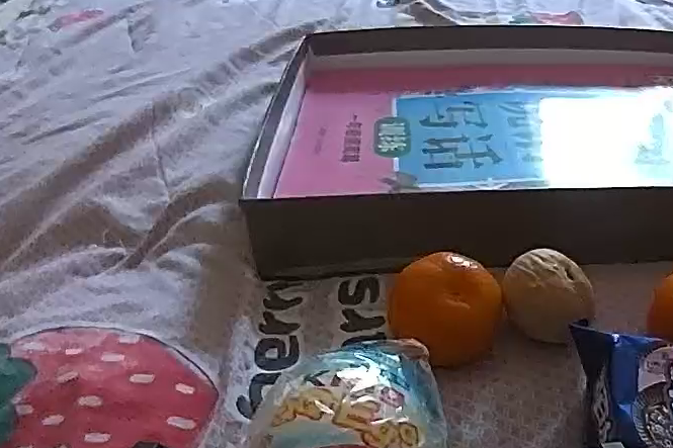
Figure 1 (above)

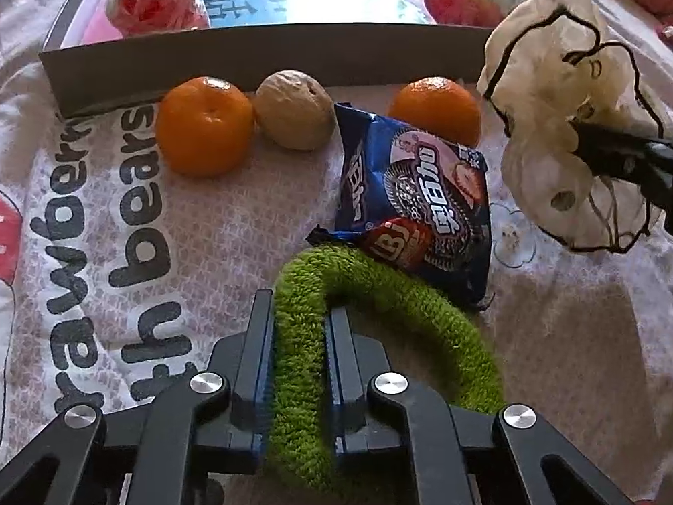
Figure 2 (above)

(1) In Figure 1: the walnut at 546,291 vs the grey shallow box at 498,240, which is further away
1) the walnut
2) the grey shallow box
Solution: 2
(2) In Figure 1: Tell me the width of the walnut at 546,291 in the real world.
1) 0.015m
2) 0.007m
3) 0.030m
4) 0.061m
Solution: 3
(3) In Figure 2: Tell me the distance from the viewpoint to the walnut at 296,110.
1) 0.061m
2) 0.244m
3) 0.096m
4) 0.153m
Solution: 4
